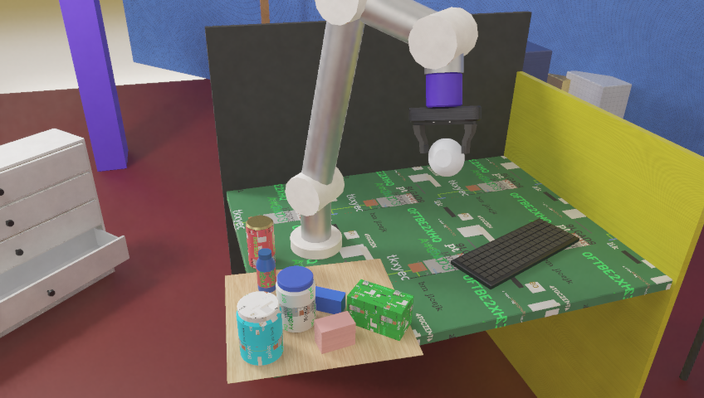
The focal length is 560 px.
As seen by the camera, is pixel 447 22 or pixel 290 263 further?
pixel 290 263

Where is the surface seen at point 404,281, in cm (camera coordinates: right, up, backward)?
(12.6, -19.8, -133.2)

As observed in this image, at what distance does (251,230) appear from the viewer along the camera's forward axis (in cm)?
130.8

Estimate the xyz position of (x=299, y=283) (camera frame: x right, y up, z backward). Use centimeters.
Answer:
(-10.6, -17.0, -111.9)

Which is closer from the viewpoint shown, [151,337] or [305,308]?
[305,308]

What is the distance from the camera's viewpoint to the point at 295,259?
1.407 m

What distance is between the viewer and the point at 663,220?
4.448 ft

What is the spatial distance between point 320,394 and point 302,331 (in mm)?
937

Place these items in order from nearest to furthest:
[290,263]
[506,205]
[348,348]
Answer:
[348,348] → [290,263] → [506,205]

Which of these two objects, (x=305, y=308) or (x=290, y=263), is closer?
(x=305, y=308)

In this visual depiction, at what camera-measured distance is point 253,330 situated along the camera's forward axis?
3.396ft

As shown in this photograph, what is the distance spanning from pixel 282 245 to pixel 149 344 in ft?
3.514

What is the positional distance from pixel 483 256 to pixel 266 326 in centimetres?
61.7

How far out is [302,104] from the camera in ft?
5.478

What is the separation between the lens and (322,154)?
1279 mm

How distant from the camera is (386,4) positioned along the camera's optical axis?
42.21 inches

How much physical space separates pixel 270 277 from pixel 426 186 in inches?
27.48

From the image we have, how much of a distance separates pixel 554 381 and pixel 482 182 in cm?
72.5

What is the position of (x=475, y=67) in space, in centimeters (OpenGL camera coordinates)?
(39.8, 42.5, -179.3)

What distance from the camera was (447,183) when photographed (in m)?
1.793

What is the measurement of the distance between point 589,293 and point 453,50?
66.9 cm

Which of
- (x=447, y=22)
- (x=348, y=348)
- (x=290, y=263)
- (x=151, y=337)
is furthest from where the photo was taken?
(x=151, y=337)

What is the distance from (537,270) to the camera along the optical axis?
1378mm
